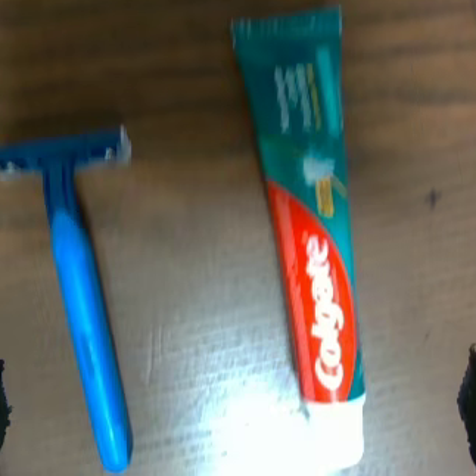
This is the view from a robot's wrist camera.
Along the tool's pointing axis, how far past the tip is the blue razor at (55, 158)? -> 0.066 metres
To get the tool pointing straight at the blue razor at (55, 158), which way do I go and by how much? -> left 0.051 metres, up 0.023 metres
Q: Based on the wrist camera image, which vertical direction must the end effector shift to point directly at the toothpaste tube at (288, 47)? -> up
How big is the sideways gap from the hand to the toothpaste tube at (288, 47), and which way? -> right 0.020 metres
